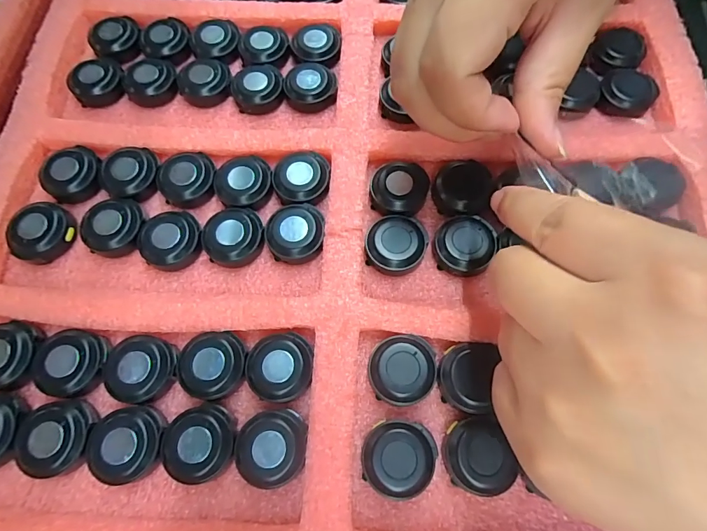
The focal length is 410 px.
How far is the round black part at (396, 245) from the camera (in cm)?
20.5
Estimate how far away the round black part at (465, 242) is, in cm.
20.4
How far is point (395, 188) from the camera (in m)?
0.21
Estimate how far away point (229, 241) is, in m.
0.20
